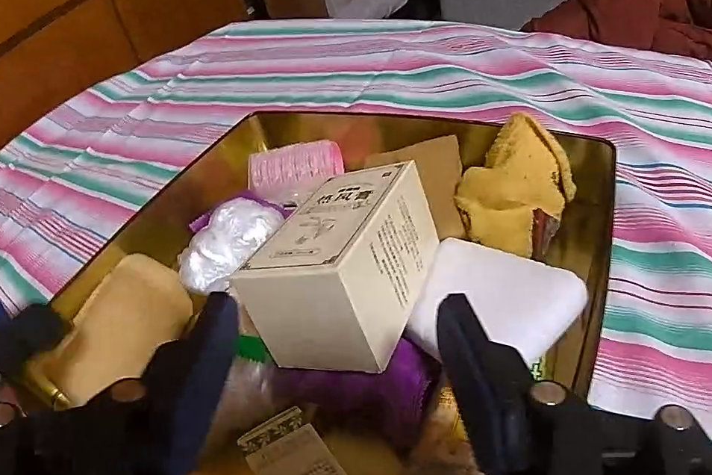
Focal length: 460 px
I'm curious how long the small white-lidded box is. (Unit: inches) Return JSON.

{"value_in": 3.8}

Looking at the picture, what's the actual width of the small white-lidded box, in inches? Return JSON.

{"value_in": 2.6}

